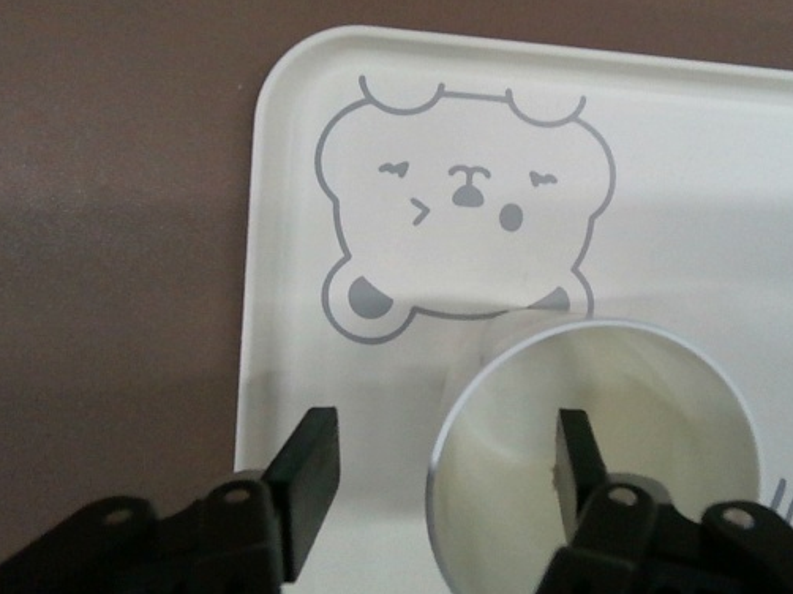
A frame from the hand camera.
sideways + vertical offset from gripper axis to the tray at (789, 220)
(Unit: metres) Go 0.124 metres to the right and 0.059 metres up.
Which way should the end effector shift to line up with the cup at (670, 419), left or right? Right, I think.
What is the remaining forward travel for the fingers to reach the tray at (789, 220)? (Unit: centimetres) Around 6.8 centimetres to go.
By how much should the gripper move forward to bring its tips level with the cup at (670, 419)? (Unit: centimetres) Approx. 2.4 centimetres.
